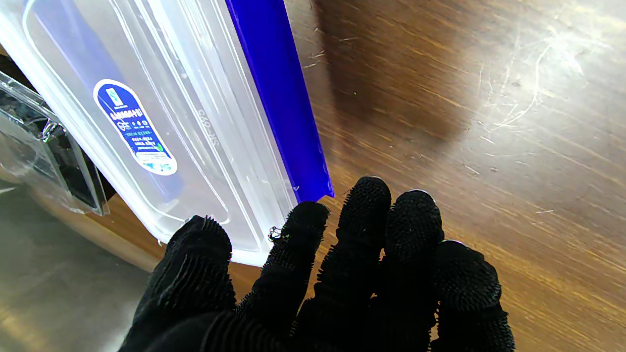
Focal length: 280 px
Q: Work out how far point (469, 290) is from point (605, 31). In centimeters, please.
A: 11.1 centimeters
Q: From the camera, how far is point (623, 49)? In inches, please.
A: 4.2 inches
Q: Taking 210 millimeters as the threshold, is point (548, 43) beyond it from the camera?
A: No
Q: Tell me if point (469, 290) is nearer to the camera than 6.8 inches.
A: Yes
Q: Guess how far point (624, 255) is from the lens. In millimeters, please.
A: 151 millimeters
